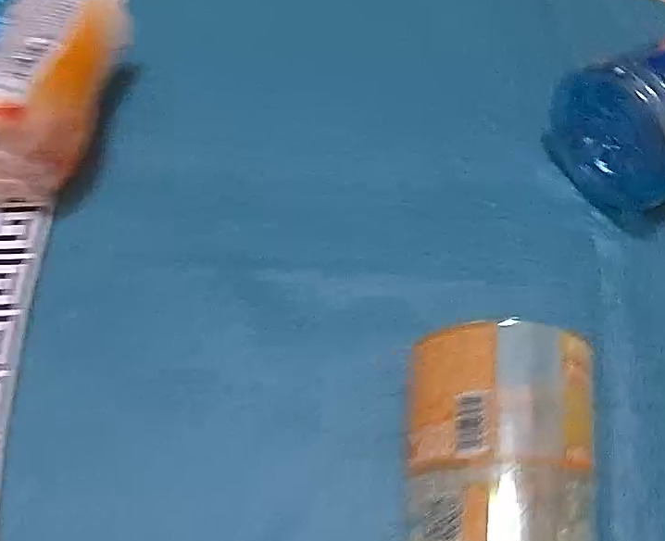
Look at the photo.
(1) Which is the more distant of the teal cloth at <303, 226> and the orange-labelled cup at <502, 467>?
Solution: The teal cloth.
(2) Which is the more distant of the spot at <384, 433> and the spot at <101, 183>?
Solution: The spot at <101, 183>.
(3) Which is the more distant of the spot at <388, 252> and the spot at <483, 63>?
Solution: The spot at <483, 63>.
